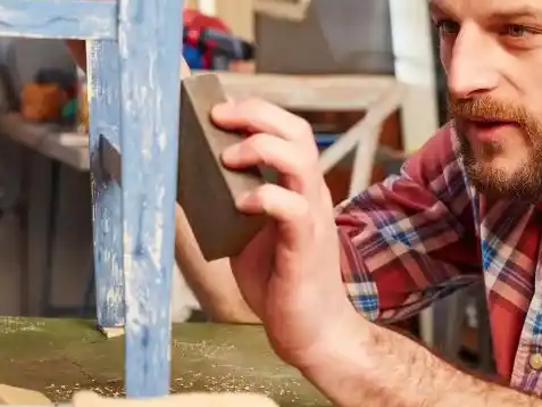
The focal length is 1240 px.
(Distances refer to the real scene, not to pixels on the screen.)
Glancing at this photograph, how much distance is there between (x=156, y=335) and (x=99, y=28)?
0.22m

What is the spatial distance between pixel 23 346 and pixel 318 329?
1.21 feet

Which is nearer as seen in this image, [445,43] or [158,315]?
[158,315]

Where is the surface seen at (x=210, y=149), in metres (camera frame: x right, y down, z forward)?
(-0.04, -0.04, 0.83)

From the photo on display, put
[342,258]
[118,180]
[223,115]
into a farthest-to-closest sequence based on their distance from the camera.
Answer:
1. [342,258]
2. [118,180]
3. [223,115]

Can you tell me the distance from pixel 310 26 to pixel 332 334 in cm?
304

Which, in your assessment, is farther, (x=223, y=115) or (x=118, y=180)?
(x=118, y=180)

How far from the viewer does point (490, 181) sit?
129 centimetres

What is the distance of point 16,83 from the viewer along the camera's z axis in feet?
12.0

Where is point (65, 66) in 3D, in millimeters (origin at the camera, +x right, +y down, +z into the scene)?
(-606, -403, 3634)

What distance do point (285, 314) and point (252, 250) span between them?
54 mm

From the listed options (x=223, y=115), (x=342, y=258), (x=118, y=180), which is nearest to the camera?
(x=223, y=115)

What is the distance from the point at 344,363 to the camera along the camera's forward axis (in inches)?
37.6

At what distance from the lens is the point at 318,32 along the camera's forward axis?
12.9ft

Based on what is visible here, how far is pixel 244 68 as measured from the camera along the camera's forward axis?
3.21 m

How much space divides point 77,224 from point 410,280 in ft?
8.00

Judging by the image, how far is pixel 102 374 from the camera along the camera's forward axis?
1.09 metres

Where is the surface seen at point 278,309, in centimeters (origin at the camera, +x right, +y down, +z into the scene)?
(1, 8, 93)

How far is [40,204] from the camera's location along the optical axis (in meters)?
3.74

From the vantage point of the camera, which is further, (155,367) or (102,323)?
(102,323)

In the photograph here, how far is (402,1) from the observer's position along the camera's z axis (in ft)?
12.8

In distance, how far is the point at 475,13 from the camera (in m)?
1.27

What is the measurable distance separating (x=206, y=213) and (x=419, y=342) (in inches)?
11.4
